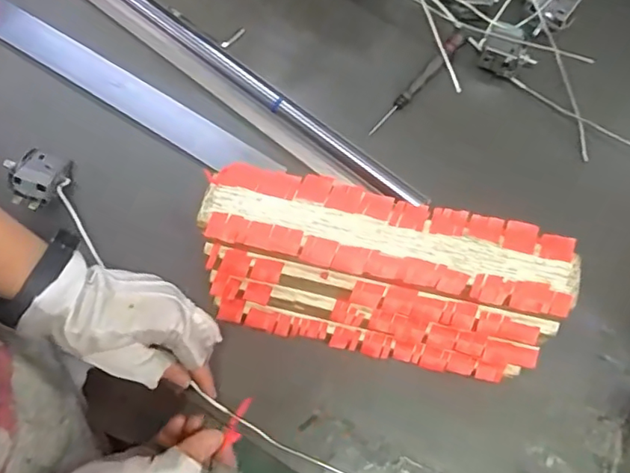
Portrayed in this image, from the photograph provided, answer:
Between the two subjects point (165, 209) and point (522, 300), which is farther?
point (165, 209)

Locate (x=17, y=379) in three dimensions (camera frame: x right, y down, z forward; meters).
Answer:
(-0.217, 0.104, 0.403)

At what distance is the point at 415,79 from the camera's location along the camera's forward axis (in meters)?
0.534

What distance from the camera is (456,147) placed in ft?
1.732

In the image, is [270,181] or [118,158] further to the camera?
[118,158]

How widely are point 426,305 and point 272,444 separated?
0.162 m

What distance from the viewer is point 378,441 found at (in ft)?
1.402

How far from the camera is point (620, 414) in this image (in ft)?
1.405

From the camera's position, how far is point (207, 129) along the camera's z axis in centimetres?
52.1

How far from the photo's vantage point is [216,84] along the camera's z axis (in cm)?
53.4

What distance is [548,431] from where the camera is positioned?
0.429 m

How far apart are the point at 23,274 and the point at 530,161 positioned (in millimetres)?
436

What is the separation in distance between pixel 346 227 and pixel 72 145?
0.997ft

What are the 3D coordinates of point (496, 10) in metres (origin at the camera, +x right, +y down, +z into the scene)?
(0.178, -0.221, 0.541)

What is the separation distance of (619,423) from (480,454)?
0.364ft

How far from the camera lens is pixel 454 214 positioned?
0.362m

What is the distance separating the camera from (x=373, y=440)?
0.428 m

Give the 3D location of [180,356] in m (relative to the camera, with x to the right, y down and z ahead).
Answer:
(-0.099, 0.088, 0.405)

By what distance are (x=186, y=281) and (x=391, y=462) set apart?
8.45 inches

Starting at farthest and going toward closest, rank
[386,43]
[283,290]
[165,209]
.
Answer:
[386,43]
[165,209]
[283,290]

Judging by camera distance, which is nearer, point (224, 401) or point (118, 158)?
point (224, 401)

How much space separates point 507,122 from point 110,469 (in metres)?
0.448

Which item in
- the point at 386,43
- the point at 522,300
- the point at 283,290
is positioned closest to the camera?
the point at 522,300
